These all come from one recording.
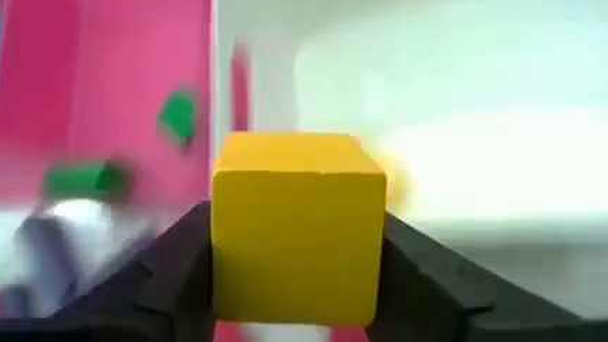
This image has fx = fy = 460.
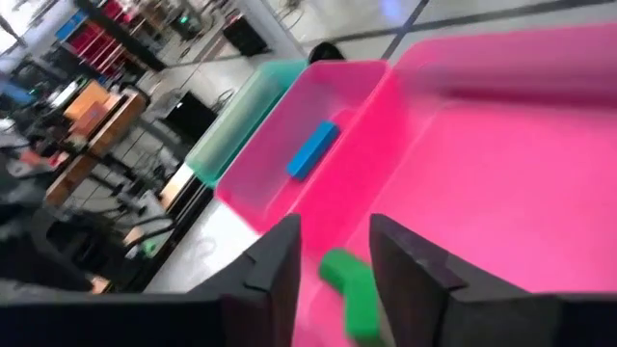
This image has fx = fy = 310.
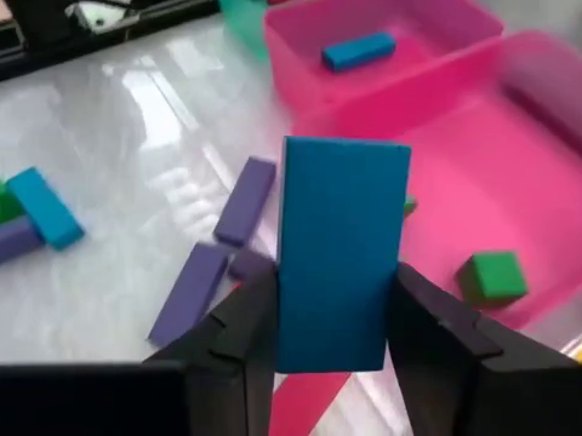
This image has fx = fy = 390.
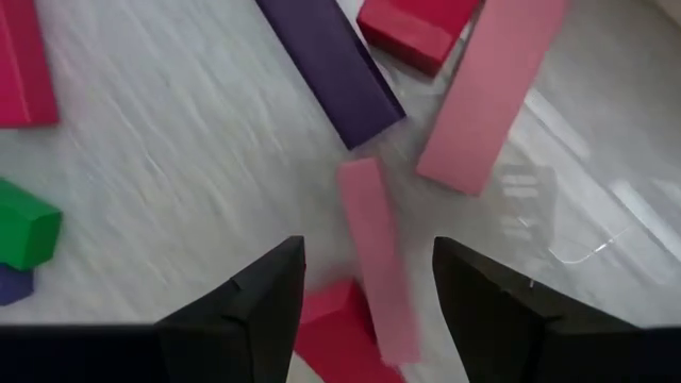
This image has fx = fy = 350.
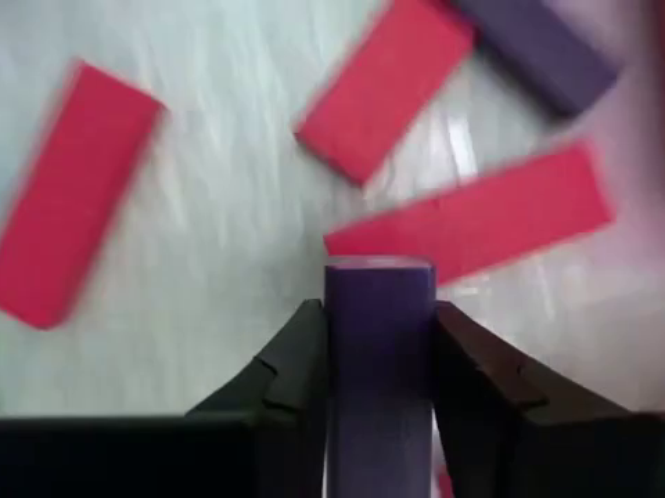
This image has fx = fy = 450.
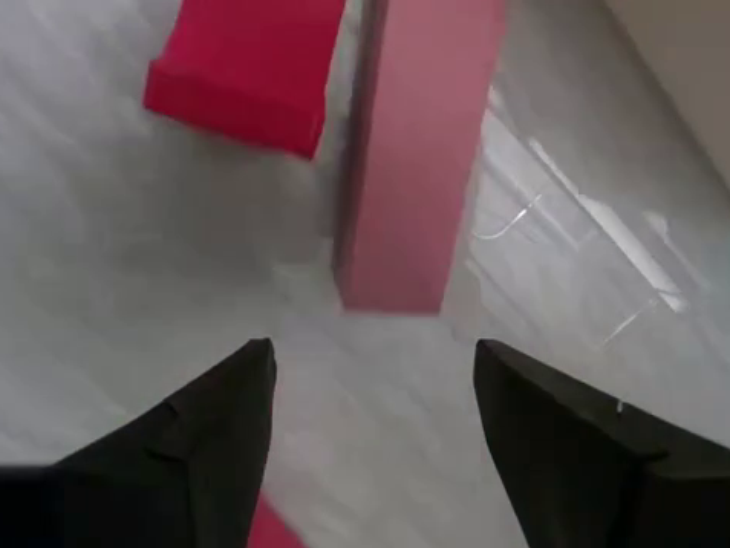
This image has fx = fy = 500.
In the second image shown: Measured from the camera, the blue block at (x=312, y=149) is 0.358 meters away.
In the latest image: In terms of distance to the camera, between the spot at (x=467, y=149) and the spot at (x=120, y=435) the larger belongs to the spot at (x=467, y=149).
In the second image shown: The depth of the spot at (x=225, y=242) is 0.390 meters.
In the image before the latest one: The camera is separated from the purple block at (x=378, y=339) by 0.096 meters.
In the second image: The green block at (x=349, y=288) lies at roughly 0.216 meters from the camera.
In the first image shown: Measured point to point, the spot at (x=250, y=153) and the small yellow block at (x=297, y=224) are 0.019 meters apart.
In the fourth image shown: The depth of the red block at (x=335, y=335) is 0.137 meters.
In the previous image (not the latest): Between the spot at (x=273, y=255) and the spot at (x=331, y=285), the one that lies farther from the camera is the spot at (x=273, y=255).
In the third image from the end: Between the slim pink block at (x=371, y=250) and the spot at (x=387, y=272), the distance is 0.010 meters.
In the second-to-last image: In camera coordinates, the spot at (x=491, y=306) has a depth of 0.159 meters.
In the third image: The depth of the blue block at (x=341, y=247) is 0.097 meters.
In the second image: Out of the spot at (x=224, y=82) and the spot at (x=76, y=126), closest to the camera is the spot at (x=76, y=126).
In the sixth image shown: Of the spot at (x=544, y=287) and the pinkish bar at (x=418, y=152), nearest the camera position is the pinkish bar at (x=418, y=152).
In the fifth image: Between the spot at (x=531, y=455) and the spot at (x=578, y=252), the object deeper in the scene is the spot at (x=578, y=252).
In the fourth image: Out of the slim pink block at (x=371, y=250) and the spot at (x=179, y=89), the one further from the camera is the spot at (x=179, y=89).
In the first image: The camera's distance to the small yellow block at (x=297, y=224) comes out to 0.082 meters.
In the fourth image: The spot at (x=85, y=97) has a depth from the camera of 0.161 meters.
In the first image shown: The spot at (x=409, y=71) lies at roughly 0.257 meters from the camera.
